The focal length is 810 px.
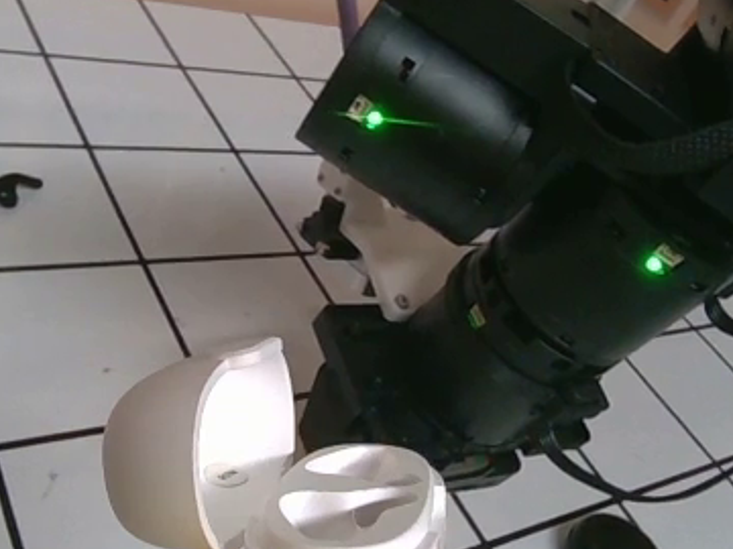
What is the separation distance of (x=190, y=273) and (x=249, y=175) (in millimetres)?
113

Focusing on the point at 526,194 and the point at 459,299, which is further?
the point at 459,299

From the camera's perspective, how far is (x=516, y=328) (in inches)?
9.72

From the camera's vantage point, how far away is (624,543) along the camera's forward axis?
385mm

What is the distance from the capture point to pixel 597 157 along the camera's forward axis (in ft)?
0.678

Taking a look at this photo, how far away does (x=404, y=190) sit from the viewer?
0.224 m

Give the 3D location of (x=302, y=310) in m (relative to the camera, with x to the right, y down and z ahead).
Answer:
(-0.036, 0.020, 0.443)

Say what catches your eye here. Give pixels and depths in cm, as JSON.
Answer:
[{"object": "lid", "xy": [188, 442], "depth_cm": 7.9}, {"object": "charging case", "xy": [345, 523], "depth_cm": 8.8}]

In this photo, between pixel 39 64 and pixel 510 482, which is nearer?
pixel 510 482

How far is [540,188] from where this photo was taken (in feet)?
0.720

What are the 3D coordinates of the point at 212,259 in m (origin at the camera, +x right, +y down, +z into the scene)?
(-0.086, -0.008, 0.444)

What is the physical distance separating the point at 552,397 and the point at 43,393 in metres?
0.211

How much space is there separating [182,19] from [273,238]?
263mm

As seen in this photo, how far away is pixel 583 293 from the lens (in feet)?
0.747

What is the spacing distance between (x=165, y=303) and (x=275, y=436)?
12.35 inches

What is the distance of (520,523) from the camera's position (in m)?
0.392

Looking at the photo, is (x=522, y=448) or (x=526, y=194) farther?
(x=522, y=448)

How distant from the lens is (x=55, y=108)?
0.488 metres
